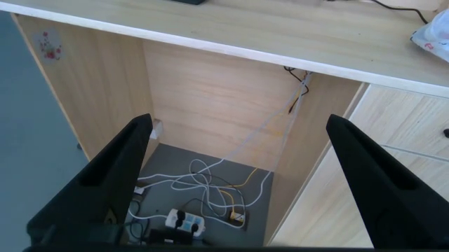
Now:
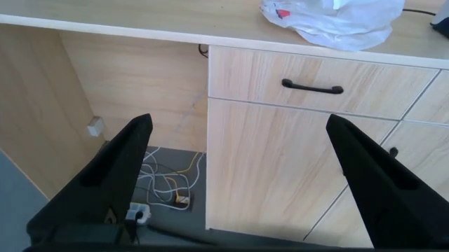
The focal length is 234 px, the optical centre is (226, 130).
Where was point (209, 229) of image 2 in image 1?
out of view
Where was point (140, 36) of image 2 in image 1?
[292, 65]
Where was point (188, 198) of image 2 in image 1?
[243, 216]
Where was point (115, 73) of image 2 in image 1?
[187, 80]
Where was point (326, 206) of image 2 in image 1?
out of view
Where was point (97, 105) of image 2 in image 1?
[160, 109]
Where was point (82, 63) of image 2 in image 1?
[156, 67]
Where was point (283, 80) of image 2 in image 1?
[446, 130]
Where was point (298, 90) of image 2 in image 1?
out of view
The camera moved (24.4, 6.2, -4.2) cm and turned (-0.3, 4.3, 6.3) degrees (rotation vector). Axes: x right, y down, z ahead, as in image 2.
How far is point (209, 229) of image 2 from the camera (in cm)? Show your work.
Match in image 1: out of view, so can't triangulate
Depth ≈ 113.6 cm
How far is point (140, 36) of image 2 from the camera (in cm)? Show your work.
Match in image 1: (292, 65)
Lens distortion: small
Corrected for the turn = (292, 65) rotated by (0.3, -4.3, -6.3) degrees = (266, 59)
Shift in x = 266 − 140 = 126 px
Pixels from centre = 266 − 226 = 40 px
Depth = (focal length × move right − pixels from centre × move ahead) ÷ shift = (234 × 24.4 − 40 × (-4.2)) ÷ 126 = (5709.6 − (-168)) ÷ 126 = 5877.6 ÷ 126 = 46.6 cm
